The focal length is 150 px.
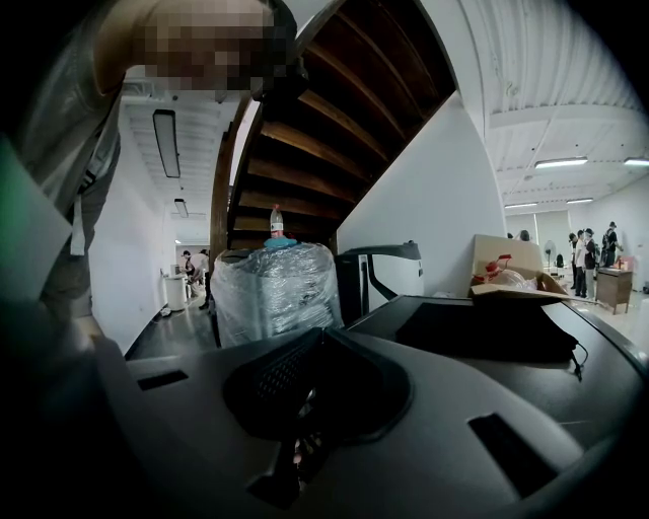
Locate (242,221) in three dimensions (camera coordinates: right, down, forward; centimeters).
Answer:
(-74.7, -30.3, 129.1)

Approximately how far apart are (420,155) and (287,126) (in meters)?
1.162

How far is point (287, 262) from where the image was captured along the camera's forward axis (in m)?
0.560

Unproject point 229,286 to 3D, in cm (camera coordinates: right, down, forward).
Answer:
(-37.9, 12.6, 55.1)

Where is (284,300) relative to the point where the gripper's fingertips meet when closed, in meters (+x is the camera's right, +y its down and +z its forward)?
(-0.138, 0.112, 0.426)

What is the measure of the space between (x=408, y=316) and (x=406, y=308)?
6.9cm

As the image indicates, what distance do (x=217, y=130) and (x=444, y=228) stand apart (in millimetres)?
2596

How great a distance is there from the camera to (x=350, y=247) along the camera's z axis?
183.2cm

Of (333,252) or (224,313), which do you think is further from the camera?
(333,252)

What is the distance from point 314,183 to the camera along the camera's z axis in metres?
1.277

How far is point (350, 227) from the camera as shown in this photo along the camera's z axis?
1801 millimetres

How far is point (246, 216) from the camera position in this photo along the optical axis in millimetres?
1318

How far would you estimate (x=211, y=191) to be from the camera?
2.761 m

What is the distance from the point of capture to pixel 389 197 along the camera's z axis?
4.631ft

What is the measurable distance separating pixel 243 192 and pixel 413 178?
147.8 centimetres

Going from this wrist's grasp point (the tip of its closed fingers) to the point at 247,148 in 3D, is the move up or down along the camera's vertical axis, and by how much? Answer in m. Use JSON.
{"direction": "up", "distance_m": 0.693}

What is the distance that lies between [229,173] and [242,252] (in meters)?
1.117

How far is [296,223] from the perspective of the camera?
1.670m

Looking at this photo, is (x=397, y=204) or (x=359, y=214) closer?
(x=397, y=204)

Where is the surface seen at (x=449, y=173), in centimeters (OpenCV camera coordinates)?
(105.5, -68.5, 100.1)

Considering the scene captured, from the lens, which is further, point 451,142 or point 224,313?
point 451,142

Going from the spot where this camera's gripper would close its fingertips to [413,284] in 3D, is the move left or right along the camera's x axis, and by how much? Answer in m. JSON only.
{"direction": "right", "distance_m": 0.595}

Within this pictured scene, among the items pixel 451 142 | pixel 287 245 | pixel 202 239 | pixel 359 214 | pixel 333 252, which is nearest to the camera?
pixel 287 245

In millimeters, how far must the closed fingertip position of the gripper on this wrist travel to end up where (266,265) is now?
455

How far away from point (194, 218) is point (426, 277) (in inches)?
233.48

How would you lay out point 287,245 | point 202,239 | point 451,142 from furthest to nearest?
point 202,239 > point 451,142 > point 287,245

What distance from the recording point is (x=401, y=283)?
0.927m
